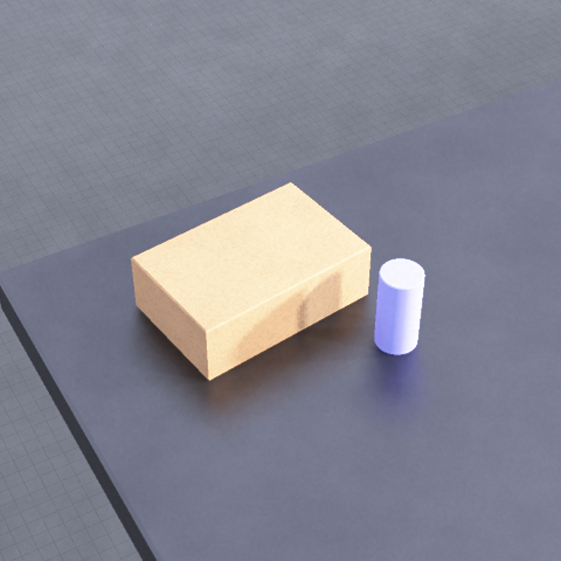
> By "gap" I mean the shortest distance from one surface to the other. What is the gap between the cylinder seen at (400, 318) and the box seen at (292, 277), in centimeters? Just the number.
2.3
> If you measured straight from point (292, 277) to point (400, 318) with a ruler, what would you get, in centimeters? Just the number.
5.8
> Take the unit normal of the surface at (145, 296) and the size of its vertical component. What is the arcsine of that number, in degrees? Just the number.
0
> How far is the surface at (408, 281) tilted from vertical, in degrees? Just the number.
89
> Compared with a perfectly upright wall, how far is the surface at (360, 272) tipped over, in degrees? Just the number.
0
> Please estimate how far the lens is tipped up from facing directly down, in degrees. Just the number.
47
